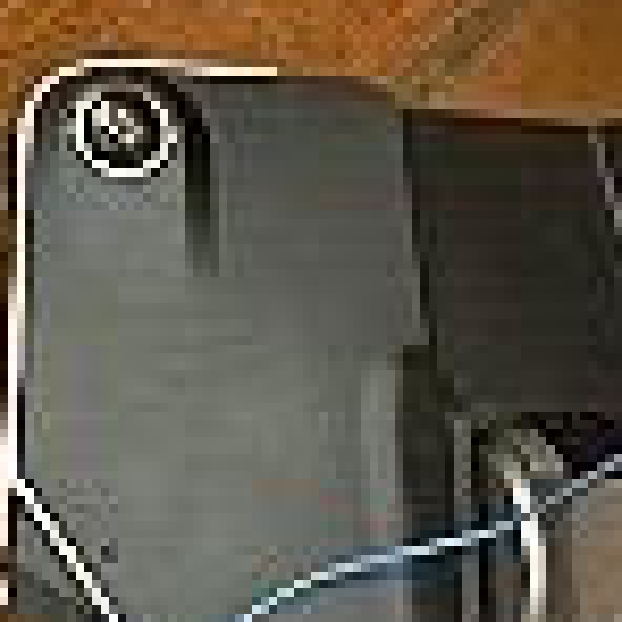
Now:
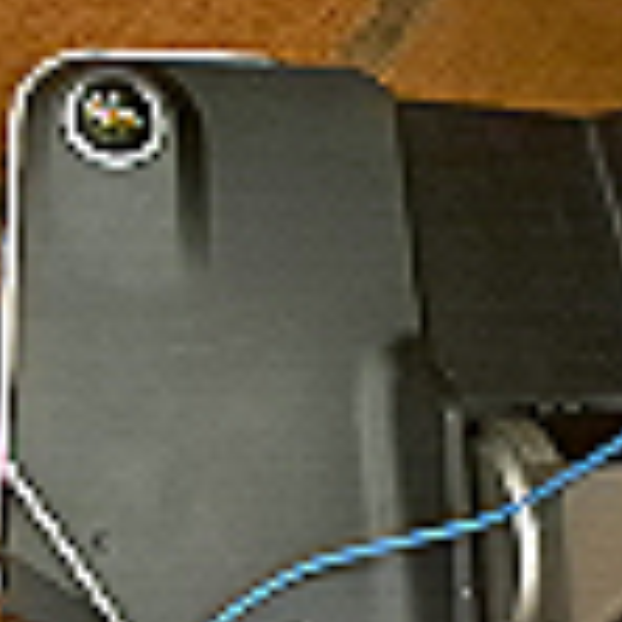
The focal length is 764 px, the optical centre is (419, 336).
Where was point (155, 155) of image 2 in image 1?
moved
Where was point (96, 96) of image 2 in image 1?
moved
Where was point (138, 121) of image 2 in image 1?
moved
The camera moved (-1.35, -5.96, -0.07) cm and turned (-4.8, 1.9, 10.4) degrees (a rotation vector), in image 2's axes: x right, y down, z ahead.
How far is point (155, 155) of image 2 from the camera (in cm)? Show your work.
Same point in image 1: it moved, so can't triangulate
Estimated depth ≈ 42.4 cm
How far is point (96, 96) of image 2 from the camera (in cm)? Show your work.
Same point in image 1: it moved, so can't triangulate
Estimated depth ≈ 41.9 cm
